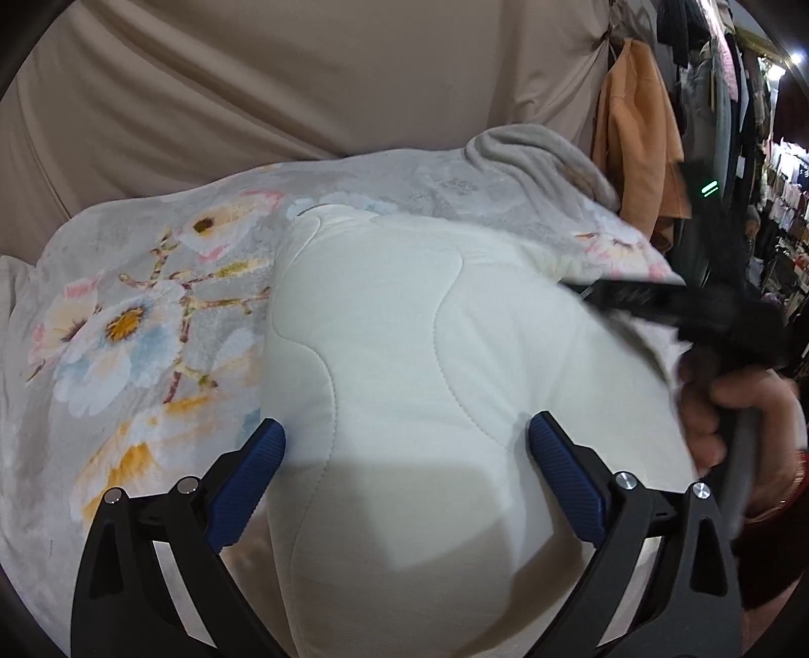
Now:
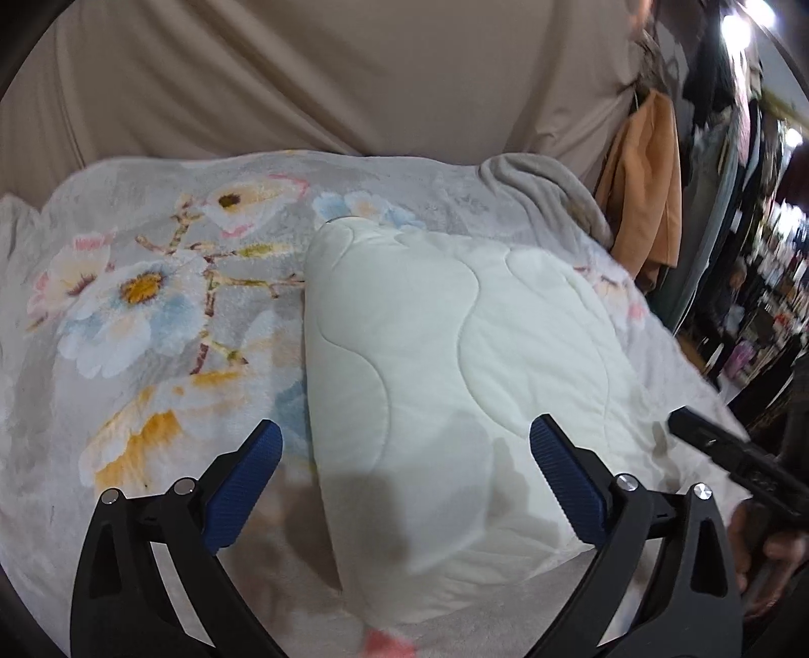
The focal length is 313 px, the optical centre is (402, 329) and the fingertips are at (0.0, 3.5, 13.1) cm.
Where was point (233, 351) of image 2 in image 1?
[204, 375]
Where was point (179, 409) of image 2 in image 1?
[152, 440]
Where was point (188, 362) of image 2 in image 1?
[162, 392]
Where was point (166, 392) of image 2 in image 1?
[141, 424]
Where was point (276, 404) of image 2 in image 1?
[244, 427]
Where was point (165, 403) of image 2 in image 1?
[140, 435]
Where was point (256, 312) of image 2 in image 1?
[229, 332]
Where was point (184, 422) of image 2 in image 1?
[157, 453]
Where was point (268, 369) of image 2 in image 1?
[239, 390]
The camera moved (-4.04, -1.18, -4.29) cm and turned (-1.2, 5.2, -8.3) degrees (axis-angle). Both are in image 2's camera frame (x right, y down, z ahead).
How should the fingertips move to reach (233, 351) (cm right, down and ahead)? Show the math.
In image 1: (204, 375)
Lens distortion: too large to triangulate
Depth by eye ~ 25.8 cm
Right of the camera ~ -15.6 cm
Down from the camera ~ 2.0 cm
From the fingertips = (right, down, depth) - fingertips = (-15.6, 2.0, 25.8) - (0.0, 3.5, 13.1) = (-15.6, -1.5, 12.7) cm
Between the fingers? no
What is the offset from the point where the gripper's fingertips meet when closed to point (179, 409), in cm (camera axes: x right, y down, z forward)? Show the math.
In image 1: (152, 440)
Lens distortion: too large to triangulate
Depth by eye ~ 20.2 cm
Right of the camera ~ -18.3 cm
Down from the camera ~ 6.6 cm
From the fingertips = (right, down, depth) - fingertips = (-18.3, 6.6, 20.2) - (0.0, 3.5, 13.1) = (-18.3, 3.1, 7.1) cm
Between the fingers? no
